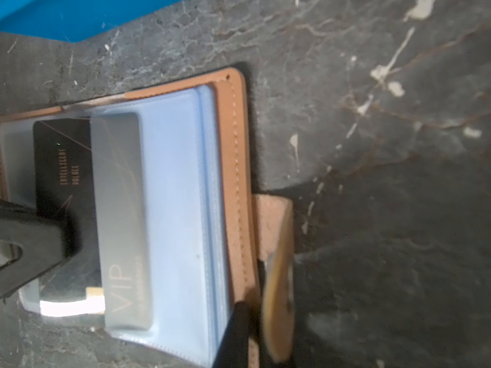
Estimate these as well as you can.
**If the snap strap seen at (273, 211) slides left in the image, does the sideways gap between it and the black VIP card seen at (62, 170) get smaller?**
Yes

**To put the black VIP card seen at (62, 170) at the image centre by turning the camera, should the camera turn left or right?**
Left

